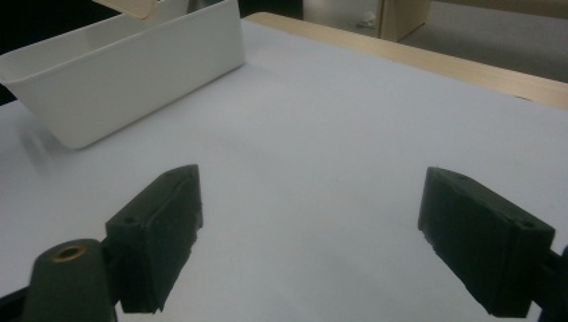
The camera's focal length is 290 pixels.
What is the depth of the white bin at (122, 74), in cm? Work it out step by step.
True size ≈ 25.6 cm
Edge pixels: (26, 106), (240, 29)
Apparent size = √((240 − 26)² + (106 − 29)²) = 227 px
Depth = focal length × true size / apparent size = 290 × 25.6 / 227 = 32.7 cm
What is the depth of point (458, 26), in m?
1.971
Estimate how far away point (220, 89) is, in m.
0.393
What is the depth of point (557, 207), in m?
0.216
